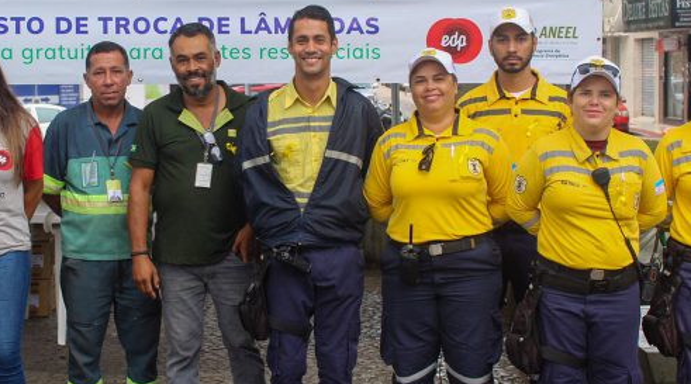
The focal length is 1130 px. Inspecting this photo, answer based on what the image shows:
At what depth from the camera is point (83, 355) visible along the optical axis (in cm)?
510

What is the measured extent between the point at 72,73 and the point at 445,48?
2.09 metres

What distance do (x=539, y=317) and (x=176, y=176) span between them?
1645 mm

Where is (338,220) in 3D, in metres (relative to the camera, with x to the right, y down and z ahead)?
(-0.03, 0.12, 4.71)

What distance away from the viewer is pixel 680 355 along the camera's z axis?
189 inches

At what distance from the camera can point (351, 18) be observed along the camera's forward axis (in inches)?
251

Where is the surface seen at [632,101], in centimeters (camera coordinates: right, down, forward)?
(1258, -397, 5043)

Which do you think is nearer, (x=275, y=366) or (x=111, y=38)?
(x=275, y=366)

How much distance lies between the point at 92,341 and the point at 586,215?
88.8 inches

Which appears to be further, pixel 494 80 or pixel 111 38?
pixel 111 38

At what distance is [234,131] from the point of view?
4927 millimetres

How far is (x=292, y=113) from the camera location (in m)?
4.77

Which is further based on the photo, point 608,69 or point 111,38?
point 111,38

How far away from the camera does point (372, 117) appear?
4.86 meters

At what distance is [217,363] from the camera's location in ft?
22.6

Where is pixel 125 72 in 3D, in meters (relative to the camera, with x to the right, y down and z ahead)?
(-1.01, -0.55, 5.12)

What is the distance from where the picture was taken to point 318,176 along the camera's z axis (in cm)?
471

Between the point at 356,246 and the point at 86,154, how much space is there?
130 cm

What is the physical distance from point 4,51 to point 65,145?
50.8 inches

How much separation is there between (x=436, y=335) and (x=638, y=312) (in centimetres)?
81

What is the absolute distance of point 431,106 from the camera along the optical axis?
4643mm
